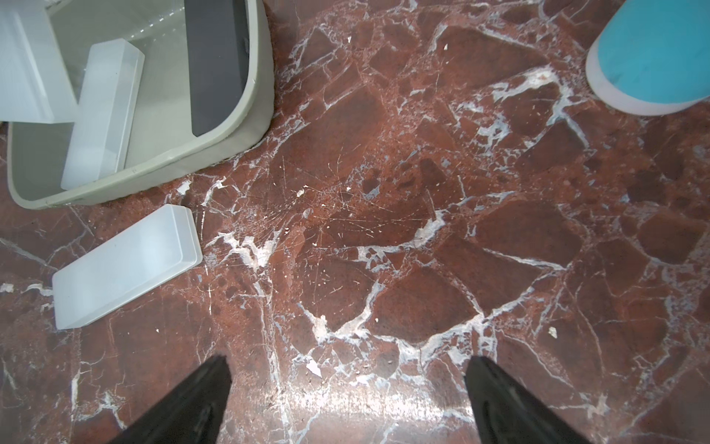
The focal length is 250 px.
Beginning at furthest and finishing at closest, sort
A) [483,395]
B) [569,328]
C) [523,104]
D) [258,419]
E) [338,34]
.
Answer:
1. [338,34]
2. [258,419]
3. [523,104]
4. [569,328]
5. [483,395]

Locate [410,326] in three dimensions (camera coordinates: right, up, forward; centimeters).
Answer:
(5.5, -8.4, 21.7)

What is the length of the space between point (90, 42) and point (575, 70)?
59.8cm

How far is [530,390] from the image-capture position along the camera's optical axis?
189mm

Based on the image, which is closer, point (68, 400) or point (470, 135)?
point (470, 135)

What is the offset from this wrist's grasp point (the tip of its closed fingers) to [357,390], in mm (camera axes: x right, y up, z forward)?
(8, -88, 126)

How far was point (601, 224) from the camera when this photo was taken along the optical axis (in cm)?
19.2

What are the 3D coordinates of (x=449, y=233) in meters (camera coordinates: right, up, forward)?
(0.090, -0.008, 0.219)

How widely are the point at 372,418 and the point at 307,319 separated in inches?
3.80

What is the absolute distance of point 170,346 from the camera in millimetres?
279

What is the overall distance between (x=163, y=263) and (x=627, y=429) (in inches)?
16.20

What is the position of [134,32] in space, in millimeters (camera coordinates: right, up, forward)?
(-305, 255, 355)

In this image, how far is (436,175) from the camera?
22.9 centimetres

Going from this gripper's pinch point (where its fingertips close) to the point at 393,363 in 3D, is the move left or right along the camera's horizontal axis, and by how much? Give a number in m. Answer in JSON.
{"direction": "right", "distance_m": 0.039}

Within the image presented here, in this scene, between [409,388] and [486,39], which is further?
[486,39]

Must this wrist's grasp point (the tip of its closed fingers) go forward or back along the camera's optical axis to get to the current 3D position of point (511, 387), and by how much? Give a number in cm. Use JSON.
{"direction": "back", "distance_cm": 2.2}

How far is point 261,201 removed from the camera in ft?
0.900

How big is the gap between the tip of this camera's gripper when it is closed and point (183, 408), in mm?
53

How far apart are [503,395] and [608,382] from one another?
0.185 metres

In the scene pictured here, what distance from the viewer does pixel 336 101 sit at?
26.7 cm

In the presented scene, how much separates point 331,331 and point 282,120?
0.217 metres

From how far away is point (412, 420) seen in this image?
0.678 feet

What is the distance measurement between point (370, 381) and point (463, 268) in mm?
122

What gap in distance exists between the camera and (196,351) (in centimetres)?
26.9

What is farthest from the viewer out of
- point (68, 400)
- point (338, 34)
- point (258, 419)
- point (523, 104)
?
point (68, 400)

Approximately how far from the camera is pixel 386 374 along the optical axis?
0.711ft
